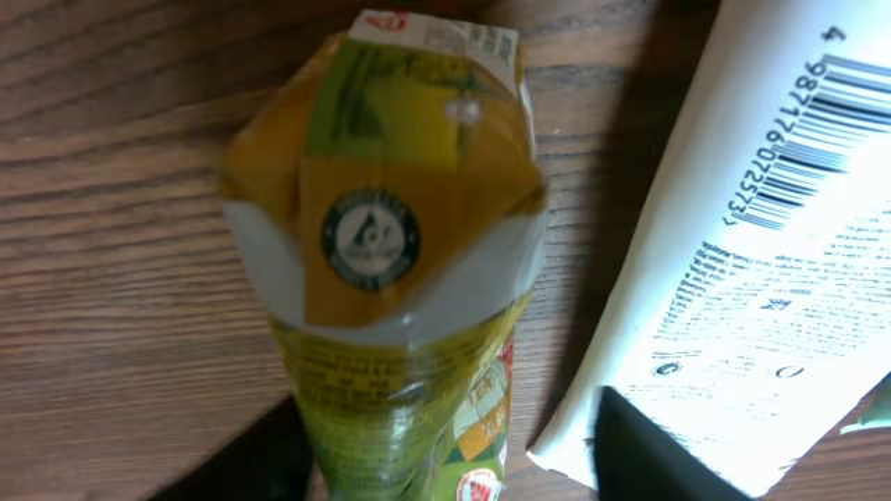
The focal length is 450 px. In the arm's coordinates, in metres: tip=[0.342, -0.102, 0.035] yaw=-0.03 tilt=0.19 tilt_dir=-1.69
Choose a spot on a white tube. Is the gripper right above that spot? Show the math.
White tube: pixel (741, 341)
Going straight down, the gripper lands at: (447, 278)
Offset right in the picture ≈ 0.061 m
Offset up in the picture ≈ 0.016 m, ignoring height (the point only appears below the landing spot because of the viewpoint)
Picture right, in the arm's axes = (cos(yaw), sin(yaw)) = (cos(-0.03), sin(-0.03)) = (1.000, -0.030)
Picture up, in the arm's axes = (-sin(yaw), cos(yaw)) = (0.030, 1.000)
Move = offset right × picture right + offset up × picture up = 0.061 × (1.000, -0.030) + 0.016 × (0.030, 1.000) = (0.061, 0.014) m
New position = tip + move = (0.342, -0.102) + (0.061, 0.014) = (0.403, -0.088) m
Length of the move = √(0.061² + 0.014²) = 0.063 m
Lined up (within 0.02 m)? 0.063 ≥ 0.02, so no
